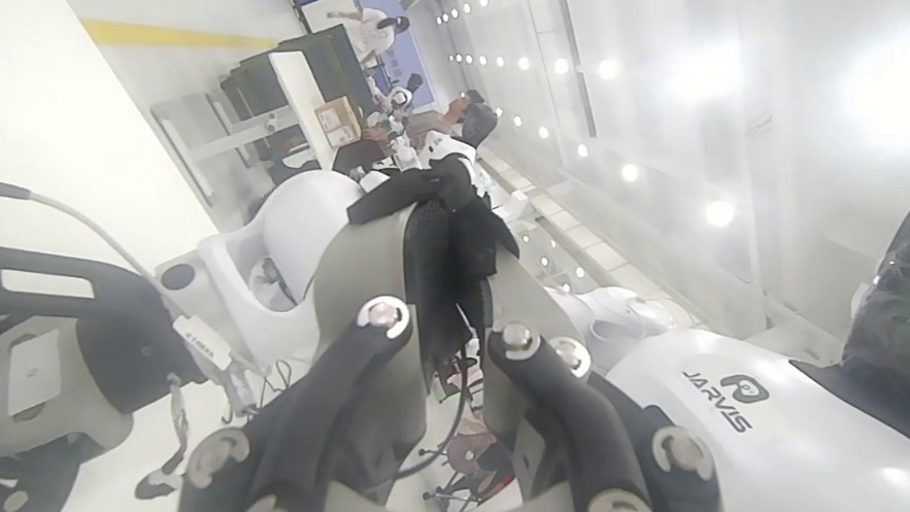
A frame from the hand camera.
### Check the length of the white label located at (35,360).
approximately 3 cm

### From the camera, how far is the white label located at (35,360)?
approximately 22 cm

